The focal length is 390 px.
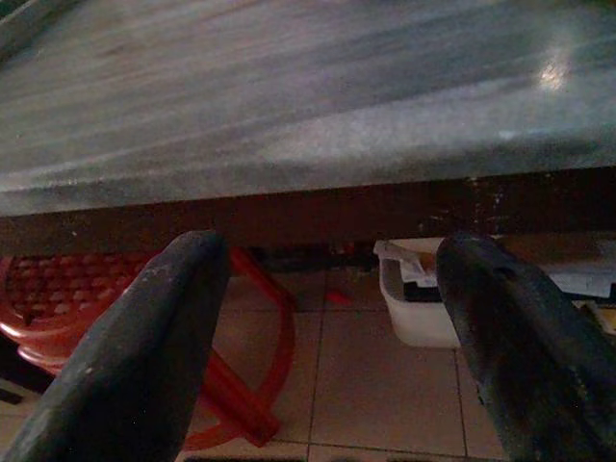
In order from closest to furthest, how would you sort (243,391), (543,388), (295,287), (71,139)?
(543,388) < (71,139) < (243,391) < (295,287)

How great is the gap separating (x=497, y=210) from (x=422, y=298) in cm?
52.4

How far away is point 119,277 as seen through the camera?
456mm

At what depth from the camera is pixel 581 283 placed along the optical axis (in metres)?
0.560

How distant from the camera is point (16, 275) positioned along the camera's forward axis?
0.505 m

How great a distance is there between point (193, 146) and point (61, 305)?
402 mm

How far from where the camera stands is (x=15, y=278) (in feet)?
1.647

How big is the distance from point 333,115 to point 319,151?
0.065 ft

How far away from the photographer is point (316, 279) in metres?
0.956

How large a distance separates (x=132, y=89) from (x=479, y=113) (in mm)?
171

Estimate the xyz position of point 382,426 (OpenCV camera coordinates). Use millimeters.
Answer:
(141, 364, 743)

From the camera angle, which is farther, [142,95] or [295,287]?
[295,287]

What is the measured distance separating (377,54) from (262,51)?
0.205ft

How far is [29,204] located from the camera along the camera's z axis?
0.179 meters

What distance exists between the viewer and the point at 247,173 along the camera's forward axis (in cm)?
14.5

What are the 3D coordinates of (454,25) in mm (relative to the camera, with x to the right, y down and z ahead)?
(62, -89, 166)

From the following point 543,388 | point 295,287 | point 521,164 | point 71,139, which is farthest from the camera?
point 295,287

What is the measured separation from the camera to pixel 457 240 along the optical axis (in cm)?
9.7

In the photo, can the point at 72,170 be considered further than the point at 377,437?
No

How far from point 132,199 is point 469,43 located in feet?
0.497

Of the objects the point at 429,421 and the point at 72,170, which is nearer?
the point at 72,170

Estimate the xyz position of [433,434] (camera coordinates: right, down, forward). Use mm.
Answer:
(227, 361, 710)

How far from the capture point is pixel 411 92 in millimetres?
143
